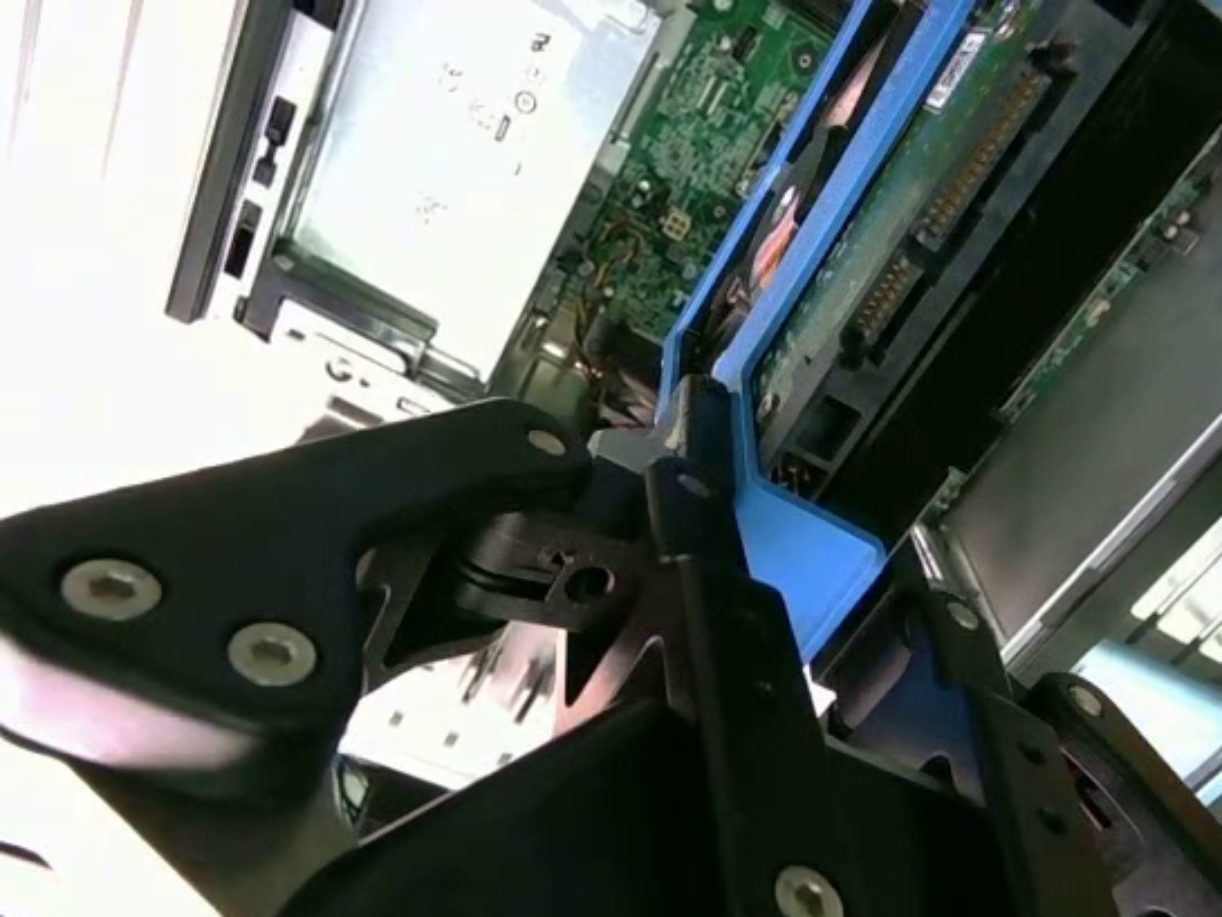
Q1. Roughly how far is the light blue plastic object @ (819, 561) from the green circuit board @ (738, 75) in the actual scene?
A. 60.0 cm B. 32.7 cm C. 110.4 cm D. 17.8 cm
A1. B.

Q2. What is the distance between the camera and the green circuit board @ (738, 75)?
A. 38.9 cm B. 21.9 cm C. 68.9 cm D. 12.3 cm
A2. A.

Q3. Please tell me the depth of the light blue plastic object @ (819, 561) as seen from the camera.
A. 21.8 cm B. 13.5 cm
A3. B.

